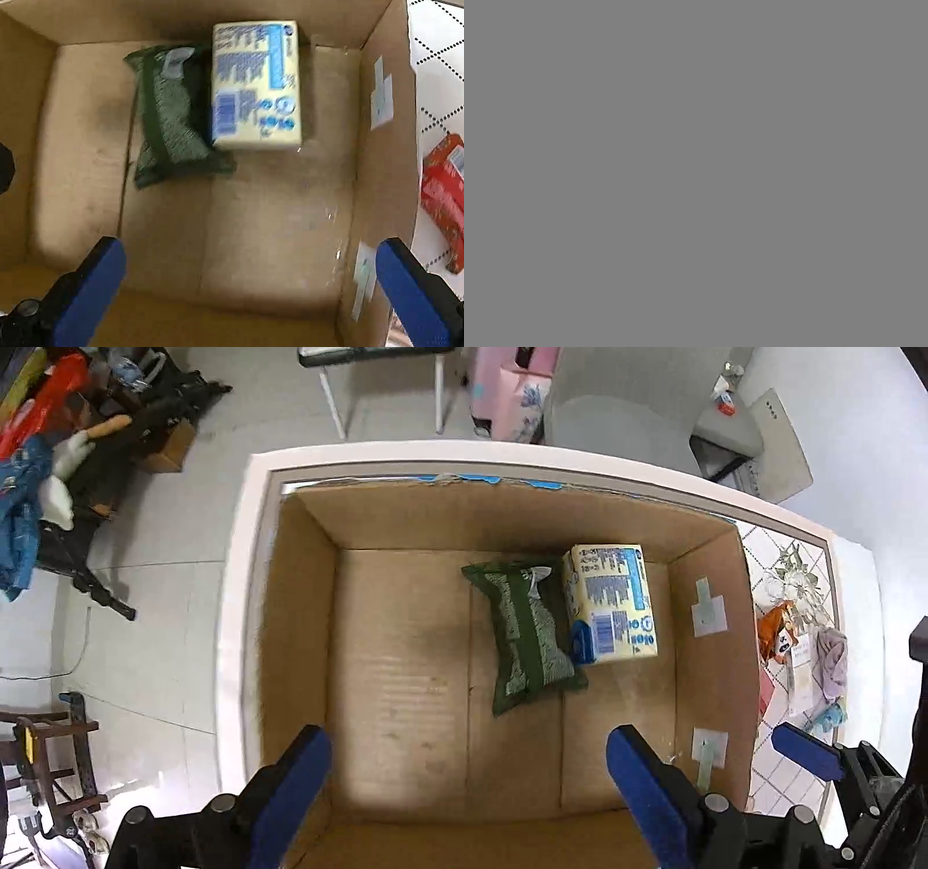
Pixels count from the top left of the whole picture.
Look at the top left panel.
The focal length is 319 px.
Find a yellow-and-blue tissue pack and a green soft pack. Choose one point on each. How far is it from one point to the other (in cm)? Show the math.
Yellow-and-blue tissue pack: at (256, 85), depth ≈ 21.0 cm
Green soft pack: at (169, 116), depth ≈ 22.2 cm
Gap in the image plane ≈ 6.4 cm
Depth gap = 22.2 - 21.0 = 1.2 cm
Total distance = sqrt(gap in the image plane^2 + depth gap^2) = sqrt(6.4^2 + 1.2^2) = 6.5 cm
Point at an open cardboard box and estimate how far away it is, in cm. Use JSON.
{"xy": [4, 90], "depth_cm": 22.7}
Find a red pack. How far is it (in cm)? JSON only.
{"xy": [461, 201], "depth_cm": 21.4}
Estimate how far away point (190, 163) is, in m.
0.236
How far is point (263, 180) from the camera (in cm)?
25.3
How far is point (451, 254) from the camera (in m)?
0.236
